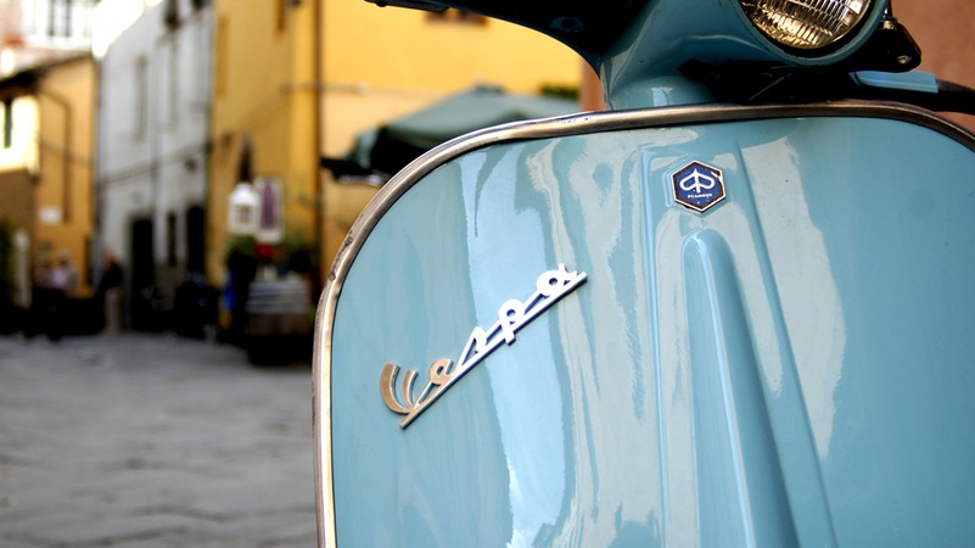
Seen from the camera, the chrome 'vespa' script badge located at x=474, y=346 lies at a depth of 93 centimetres.
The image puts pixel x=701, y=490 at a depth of 91 centimetres.
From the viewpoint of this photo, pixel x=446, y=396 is 93 centimetres away.
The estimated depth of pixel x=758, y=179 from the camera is 94 centimetres.
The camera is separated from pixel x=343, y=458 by 95 centimetres.
